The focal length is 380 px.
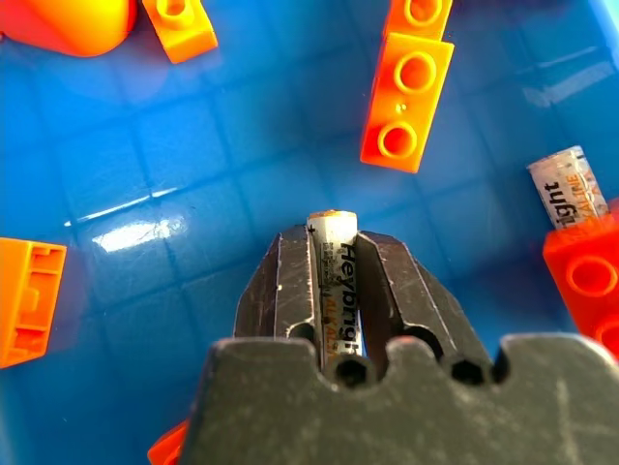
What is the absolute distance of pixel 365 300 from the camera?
0.095 metres

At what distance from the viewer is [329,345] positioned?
10.0cm

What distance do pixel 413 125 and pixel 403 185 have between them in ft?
0.070

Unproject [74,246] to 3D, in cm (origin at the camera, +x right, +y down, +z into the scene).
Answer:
(-6.6, 0.4, 10.8)

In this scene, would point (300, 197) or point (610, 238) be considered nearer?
point (610, 238)

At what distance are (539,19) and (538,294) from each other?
87mm

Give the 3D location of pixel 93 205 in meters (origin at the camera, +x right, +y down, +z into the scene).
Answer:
(-0.062, -0.008, 0.111)

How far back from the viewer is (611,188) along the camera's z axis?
11.5 centimetres

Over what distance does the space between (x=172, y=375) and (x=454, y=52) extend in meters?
0.129

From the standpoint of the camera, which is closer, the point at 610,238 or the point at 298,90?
the point at 610,238

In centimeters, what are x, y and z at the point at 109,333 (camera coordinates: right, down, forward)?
(-5.4, 2.8, 10.6)

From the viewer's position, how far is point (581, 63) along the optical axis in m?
0.119

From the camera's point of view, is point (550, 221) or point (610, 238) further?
point (550, 221)

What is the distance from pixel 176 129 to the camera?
0.376 ft

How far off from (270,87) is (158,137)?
0.037m

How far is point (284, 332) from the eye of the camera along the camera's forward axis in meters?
0.063

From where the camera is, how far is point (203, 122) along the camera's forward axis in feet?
0.378

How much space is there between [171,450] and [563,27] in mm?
169

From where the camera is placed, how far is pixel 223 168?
0.114 metres

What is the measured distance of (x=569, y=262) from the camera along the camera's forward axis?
0.298ft
